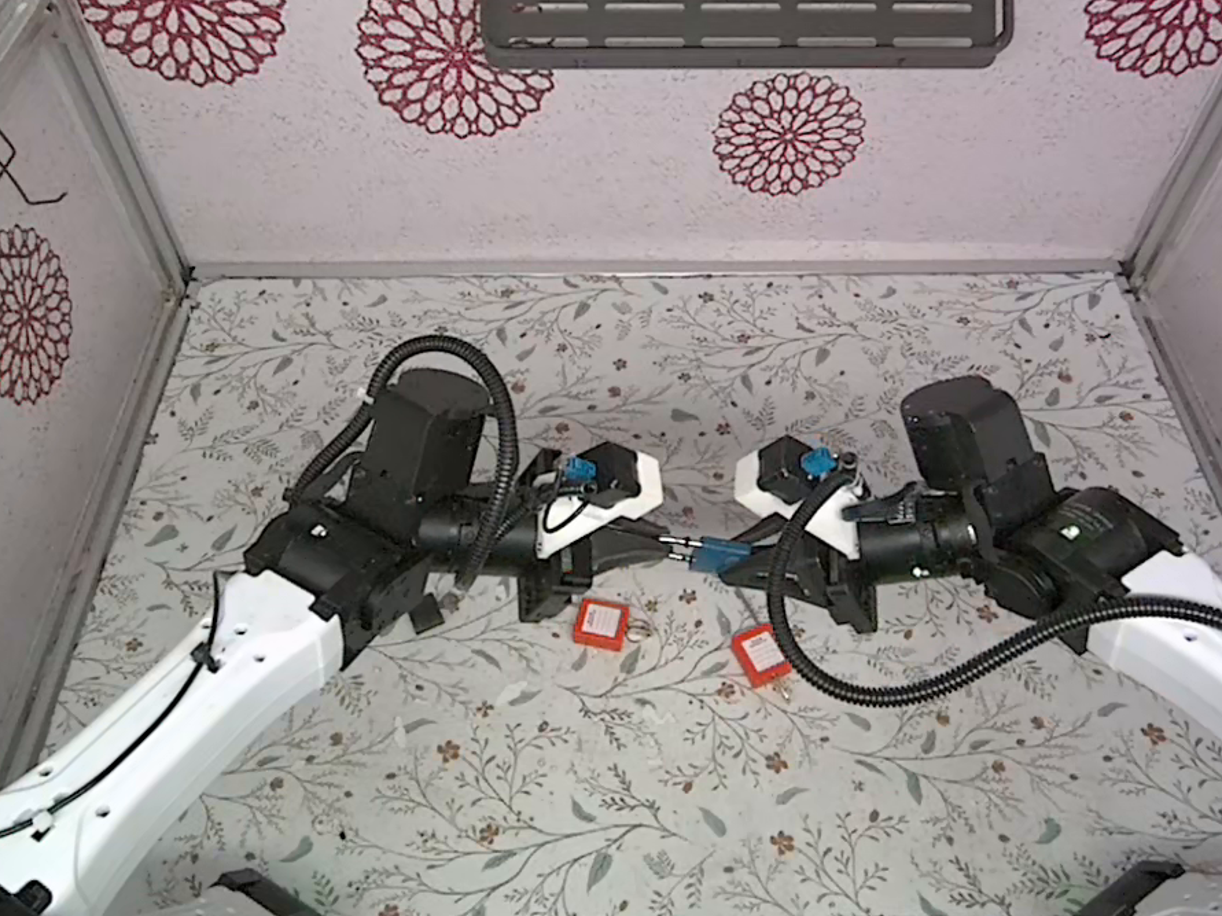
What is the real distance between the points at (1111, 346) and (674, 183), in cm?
53.5
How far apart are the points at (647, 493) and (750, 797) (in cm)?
39.0
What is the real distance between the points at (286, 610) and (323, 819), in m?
0.41
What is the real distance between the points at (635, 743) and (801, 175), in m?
0.66
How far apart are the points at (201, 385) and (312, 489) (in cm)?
59.7
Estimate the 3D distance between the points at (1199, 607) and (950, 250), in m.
0.82
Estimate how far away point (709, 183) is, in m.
1.21
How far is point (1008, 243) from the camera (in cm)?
127.3
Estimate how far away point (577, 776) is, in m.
0.86
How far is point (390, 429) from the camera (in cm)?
58.6
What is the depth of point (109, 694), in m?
0.90
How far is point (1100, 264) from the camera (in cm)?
127.0
